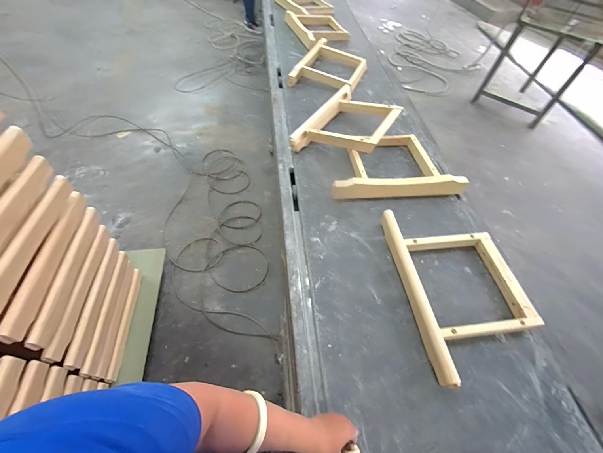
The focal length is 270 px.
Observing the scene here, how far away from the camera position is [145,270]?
4.652 ft

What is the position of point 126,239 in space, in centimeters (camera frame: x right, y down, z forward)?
(-111.2, 8.1, 170.5)

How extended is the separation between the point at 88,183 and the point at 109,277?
1242mm

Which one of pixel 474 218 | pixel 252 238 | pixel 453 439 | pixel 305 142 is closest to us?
pixel 453 439

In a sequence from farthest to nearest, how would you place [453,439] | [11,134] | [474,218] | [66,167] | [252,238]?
[66,167]
[252,238]
[474,218]
[11,134]
[453,439]

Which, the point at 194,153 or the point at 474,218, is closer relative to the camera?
the point at 474,218

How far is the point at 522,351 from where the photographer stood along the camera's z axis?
70.3cm

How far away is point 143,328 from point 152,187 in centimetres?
104.8

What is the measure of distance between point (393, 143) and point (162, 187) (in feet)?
5.279

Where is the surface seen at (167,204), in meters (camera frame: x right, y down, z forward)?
(-0.921, -0.148, 1.850)

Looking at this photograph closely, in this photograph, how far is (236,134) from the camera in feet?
7.441

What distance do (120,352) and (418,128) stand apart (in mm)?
1615

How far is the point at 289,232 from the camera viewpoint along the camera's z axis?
2.936 ft

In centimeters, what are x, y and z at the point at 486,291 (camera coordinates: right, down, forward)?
(54.0, 18.9, 78.7)

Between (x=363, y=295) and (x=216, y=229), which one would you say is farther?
(x=216, y=229)

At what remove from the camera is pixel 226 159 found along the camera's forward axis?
2.046 metres

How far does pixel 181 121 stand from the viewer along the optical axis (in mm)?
2264

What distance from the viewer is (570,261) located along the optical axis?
5.619 feet

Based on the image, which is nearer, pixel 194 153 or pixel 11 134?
pixel 11 134

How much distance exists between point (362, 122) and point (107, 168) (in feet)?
6.271

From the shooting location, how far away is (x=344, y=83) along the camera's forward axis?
1327 millimetres

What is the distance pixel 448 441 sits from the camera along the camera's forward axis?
58.3cm

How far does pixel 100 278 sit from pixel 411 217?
1.222 meters
